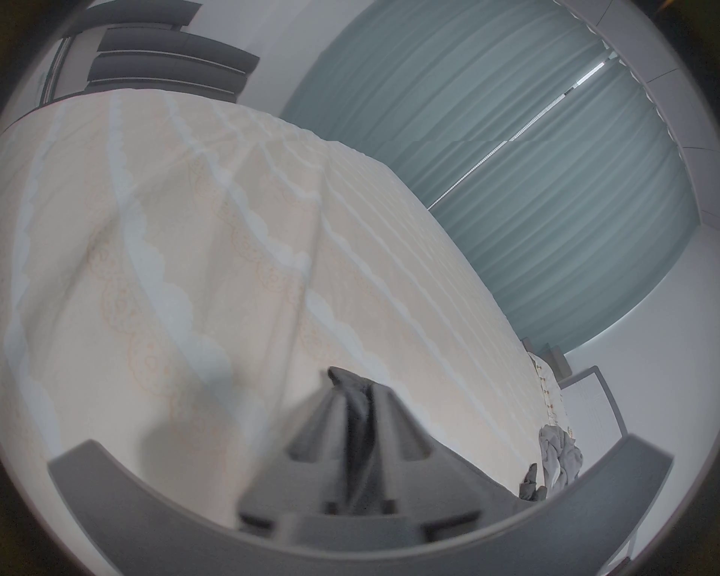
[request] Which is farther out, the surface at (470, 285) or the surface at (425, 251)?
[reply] The surface at (470, 285)
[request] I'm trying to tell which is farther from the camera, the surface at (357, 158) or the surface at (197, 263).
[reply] The surface at (357, 158)
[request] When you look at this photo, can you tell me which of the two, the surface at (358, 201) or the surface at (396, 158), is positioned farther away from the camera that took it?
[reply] The surface at (396, 158)
